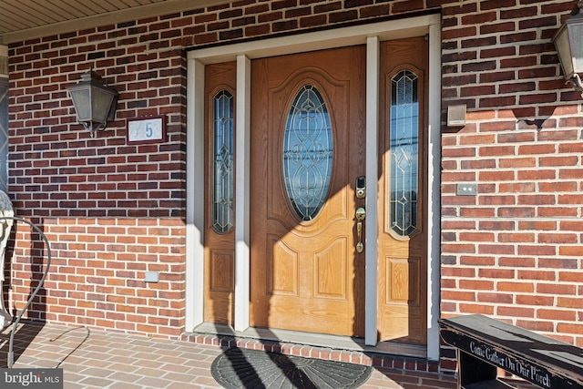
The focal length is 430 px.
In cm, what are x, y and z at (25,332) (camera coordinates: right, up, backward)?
(-223, -115, -362)

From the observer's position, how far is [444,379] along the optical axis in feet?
8.81

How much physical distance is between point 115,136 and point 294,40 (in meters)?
1.69

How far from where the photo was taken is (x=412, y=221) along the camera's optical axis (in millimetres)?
3041

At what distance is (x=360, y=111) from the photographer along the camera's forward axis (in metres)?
3.20

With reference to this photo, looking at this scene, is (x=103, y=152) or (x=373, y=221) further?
(x=103, y=152)

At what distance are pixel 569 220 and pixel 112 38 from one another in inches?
142

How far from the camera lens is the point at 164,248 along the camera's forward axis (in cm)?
345

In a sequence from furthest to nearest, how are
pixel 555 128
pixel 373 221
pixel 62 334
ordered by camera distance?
1. pixel 62 334
2. pixel 373 221
3. pixel 555 128

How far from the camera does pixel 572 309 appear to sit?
2.50 m

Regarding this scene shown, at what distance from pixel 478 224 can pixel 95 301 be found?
309cm

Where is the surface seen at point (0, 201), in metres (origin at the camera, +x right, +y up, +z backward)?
(-2.49, -0.06, -3.71)

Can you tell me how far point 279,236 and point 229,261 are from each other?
493 millimetres

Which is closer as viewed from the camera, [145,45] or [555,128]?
[555,128]

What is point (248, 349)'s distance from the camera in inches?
126

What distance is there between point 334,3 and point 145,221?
221 centimetres

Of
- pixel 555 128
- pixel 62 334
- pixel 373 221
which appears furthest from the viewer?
pixel 62 334

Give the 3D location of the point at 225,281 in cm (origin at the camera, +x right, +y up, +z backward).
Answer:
(-55, -72, -357)

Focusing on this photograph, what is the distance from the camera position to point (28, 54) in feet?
12.9

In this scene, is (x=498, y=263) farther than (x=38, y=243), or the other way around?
(x=38, y=243)

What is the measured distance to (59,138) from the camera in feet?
12.5

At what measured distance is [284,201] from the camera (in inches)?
133

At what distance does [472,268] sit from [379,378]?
0.90 metres
